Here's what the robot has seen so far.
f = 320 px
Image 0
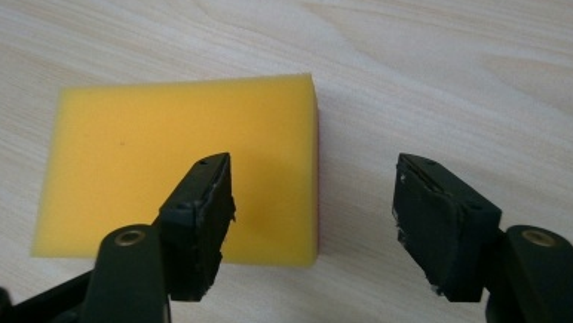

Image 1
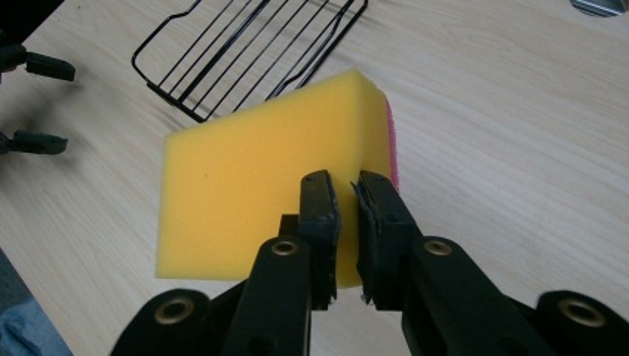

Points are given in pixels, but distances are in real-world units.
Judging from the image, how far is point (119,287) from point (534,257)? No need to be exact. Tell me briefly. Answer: roughly 0.33 m
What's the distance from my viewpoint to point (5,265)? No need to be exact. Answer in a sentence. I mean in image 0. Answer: Point (5,265) sits about 0.16 m away.
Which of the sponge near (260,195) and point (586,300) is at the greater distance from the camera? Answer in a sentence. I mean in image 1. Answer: The sponge near (260,195) is more distant.
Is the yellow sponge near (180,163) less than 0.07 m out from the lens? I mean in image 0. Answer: no
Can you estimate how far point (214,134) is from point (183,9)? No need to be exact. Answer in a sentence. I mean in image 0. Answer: It's about 0.09 m.
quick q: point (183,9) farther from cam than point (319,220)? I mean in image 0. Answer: yes
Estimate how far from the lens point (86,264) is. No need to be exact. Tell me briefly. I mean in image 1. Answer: Around 0.30 m.
